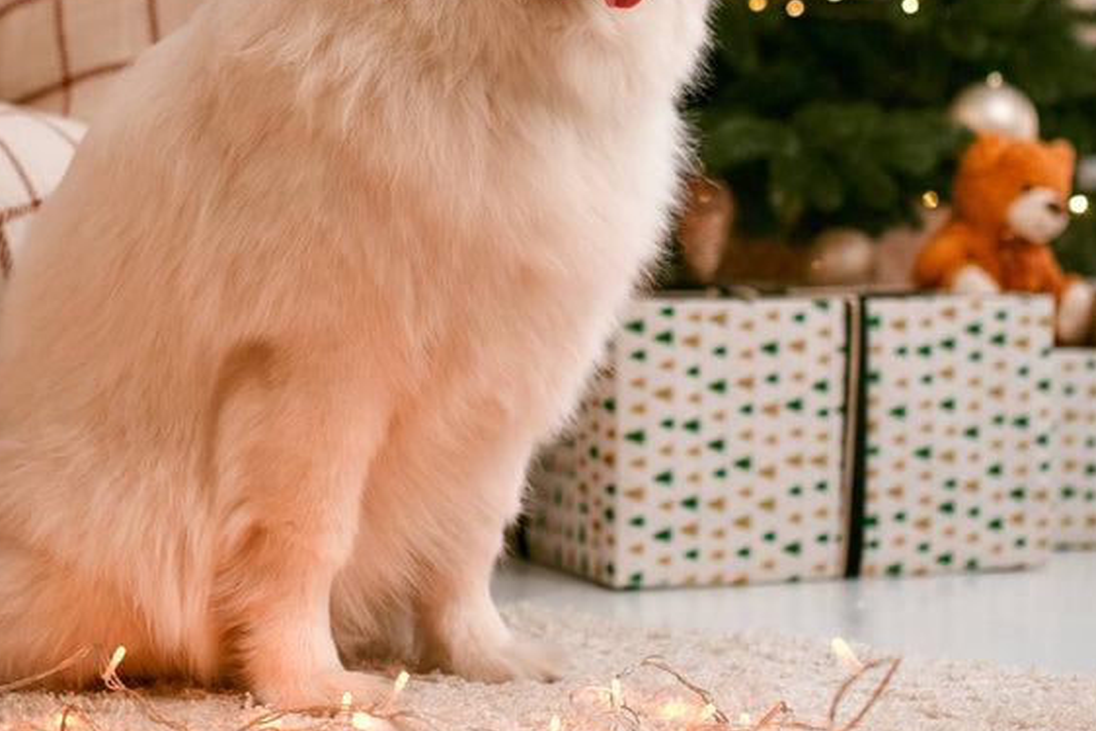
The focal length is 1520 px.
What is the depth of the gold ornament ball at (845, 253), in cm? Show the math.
Edge pixels: (808, 256), (875, 256)
True span ≈ 11.9 cm
Span in pixels = 875 - 808 = 67 px
Distance from the camera = focal length × true span / span in pixels = 1520 × 11.9 / 67 = 270.0 cm
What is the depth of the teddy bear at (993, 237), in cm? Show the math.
Edge pixels: (1062, 140), (1063, 344)
True span ≈ 33.4 cm
Span in pixels = √((1063 - 1062)² + (344 - 140)²) = 204 px
Distance from the camera = focal length × true span / span in pixels = 1520 × 33.4 / 204 = 248.9 cm
